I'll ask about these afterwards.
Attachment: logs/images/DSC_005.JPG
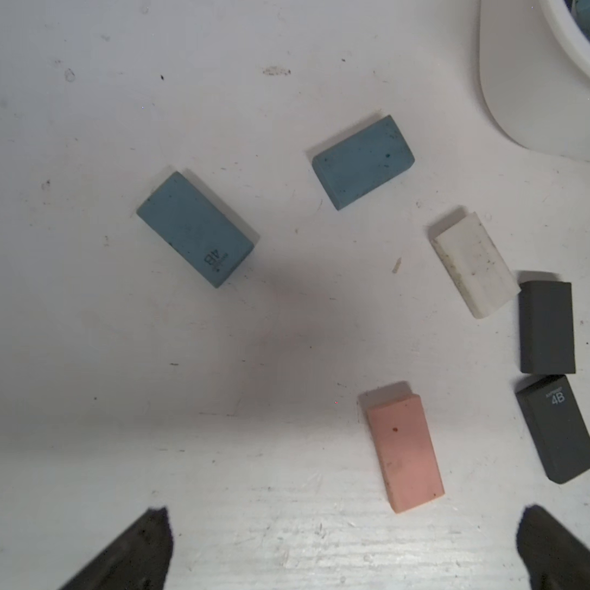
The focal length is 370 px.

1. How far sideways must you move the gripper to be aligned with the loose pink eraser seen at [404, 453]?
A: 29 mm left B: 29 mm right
B: 29 mm right
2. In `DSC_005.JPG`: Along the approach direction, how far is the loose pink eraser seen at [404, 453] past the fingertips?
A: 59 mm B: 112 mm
A: 59 mm
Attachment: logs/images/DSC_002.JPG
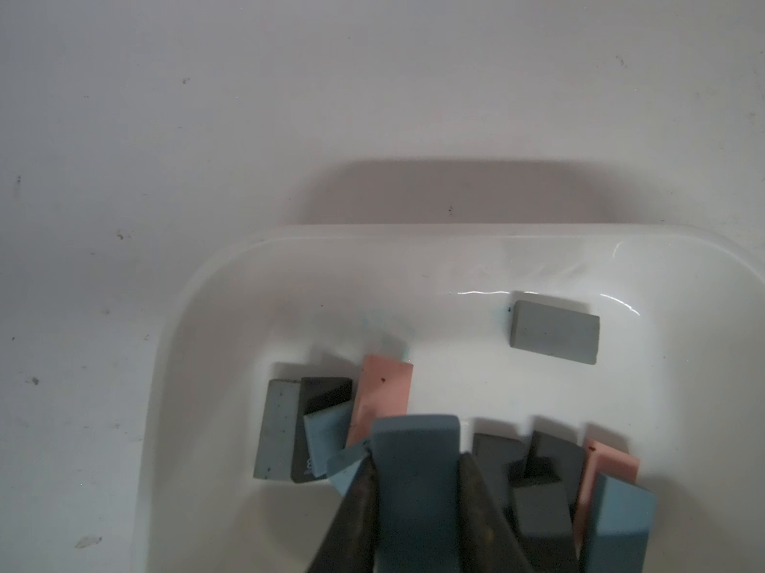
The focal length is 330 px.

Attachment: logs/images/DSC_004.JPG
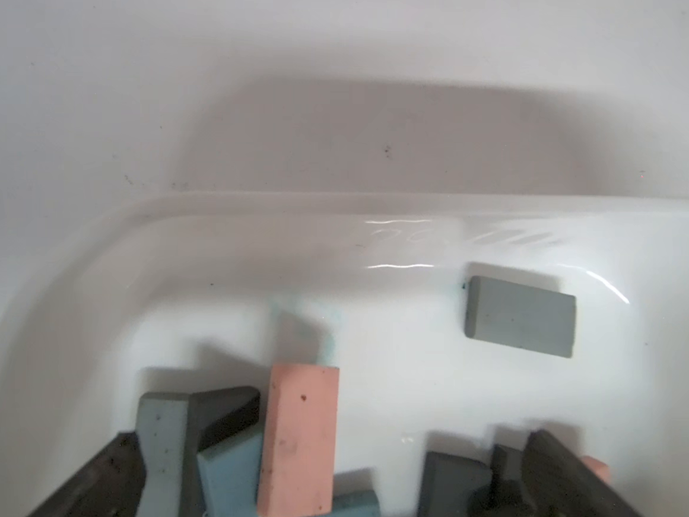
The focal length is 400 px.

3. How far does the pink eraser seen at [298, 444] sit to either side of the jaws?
10 mm left.
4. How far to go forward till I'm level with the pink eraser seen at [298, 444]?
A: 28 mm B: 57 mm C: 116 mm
A: 28 mm
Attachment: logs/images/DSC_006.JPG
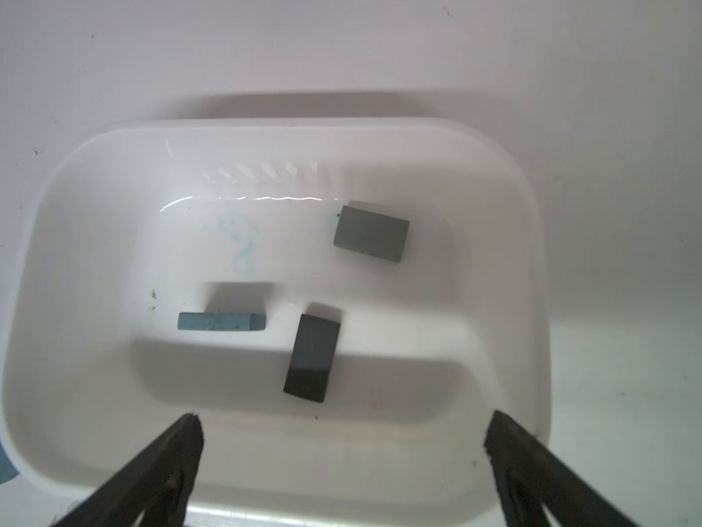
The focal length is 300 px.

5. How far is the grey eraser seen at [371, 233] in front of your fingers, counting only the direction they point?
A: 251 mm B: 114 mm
B: 114 mm
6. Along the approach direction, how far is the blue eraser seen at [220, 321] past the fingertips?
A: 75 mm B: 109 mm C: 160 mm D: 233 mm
A: 75 mm
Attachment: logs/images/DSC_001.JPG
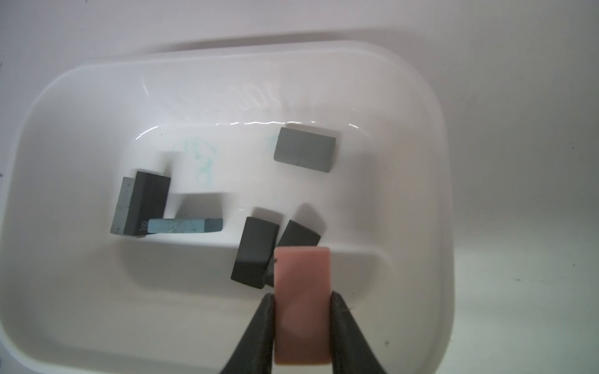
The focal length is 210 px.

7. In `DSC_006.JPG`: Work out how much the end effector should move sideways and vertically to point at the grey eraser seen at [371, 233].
18 mm right, 18 mm up.
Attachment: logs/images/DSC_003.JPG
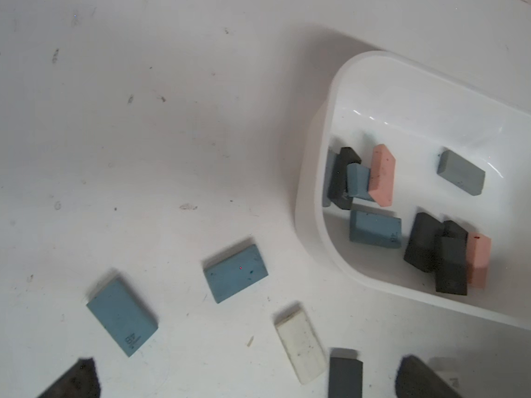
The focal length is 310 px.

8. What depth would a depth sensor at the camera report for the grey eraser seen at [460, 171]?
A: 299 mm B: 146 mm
A: 299 mm
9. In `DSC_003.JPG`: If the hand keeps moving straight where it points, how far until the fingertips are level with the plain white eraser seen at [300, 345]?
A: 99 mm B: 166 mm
A: 99 mm
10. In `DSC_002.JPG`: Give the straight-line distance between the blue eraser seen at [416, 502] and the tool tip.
15 mm.
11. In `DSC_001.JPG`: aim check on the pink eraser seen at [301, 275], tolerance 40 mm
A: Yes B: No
A: Yes
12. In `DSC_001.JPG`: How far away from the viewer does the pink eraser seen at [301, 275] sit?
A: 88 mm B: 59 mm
A: 88 mm
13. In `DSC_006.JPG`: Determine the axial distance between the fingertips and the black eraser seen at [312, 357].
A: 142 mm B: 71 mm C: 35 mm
B: 71 mm
